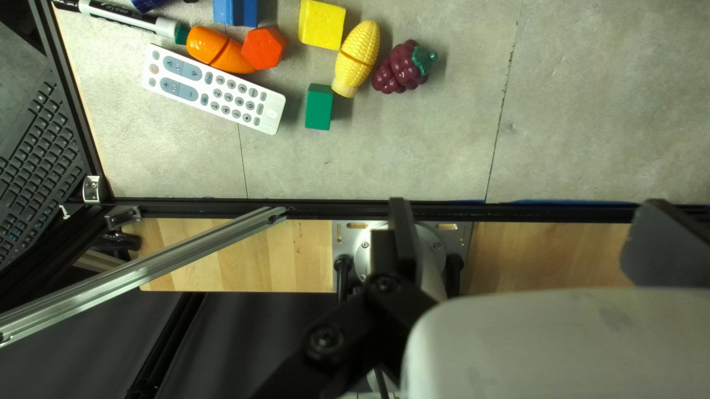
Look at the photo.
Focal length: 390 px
[request] Where, right or left, would the remote be in a left-right mirrored copy of the picture?
[reply] right
[request] If the keyboard located at (40,158) were pushed a little toward the right edge of the frame, would it get farther from the centre?
[reply] no
